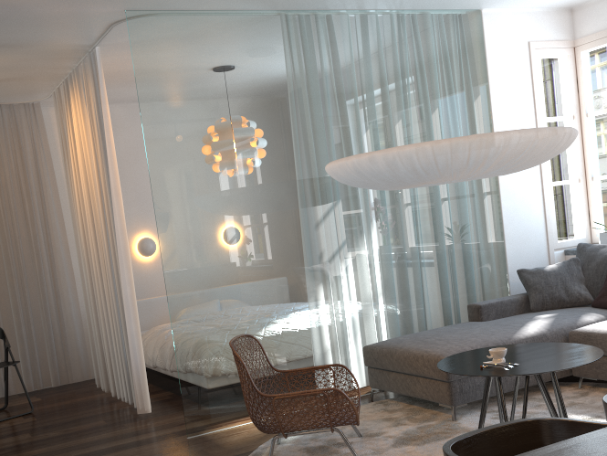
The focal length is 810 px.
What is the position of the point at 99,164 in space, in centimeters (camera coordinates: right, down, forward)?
(-156, -49, 624)

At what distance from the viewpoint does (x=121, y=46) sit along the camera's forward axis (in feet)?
20.2

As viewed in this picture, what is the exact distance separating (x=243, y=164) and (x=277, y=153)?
28 cm

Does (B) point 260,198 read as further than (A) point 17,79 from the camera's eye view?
No

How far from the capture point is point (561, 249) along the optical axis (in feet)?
22.5

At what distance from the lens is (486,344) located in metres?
5.05

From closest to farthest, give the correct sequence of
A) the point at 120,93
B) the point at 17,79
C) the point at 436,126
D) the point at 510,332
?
the point at 510,332 → the point at 436,126 → the point at 17,79 → the point at 120,93

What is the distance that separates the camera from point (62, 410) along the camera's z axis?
674cm

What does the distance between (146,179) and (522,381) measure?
4.90 meters

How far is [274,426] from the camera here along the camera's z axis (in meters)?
4.26

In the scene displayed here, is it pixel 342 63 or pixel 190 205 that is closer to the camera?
pixel 190 205

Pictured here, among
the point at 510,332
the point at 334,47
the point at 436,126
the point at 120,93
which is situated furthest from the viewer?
the point at 120,93

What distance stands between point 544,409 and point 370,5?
3074mm

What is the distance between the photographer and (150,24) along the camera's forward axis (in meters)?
5.31

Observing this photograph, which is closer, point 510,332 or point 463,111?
point 510,332

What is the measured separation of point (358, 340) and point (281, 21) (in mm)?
2315

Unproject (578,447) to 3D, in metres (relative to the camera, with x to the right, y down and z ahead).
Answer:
(0.69, 0.55, 2.00)

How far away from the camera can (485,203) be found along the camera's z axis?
6503 millimetres

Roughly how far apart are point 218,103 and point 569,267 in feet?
9.54

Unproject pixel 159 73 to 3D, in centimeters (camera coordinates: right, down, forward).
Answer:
(-93, -99, 532)

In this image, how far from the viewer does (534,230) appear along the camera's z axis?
6728mm

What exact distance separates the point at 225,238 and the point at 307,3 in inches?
66.6

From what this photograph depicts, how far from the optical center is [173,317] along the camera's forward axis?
527 centimetres
